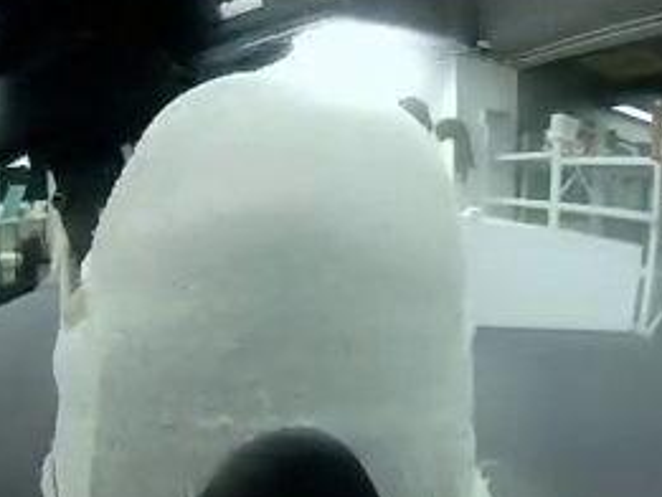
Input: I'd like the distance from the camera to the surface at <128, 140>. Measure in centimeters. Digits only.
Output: 13.3
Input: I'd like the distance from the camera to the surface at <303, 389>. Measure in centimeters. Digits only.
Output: 7.2
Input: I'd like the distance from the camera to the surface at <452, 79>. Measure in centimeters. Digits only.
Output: 513.8
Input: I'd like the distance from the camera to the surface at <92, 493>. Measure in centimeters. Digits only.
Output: 6.8
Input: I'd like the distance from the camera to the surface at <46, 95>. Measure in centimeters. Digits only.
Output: 12.1
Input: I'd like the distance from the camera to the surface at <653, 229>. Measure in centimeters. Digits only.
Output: 305.2
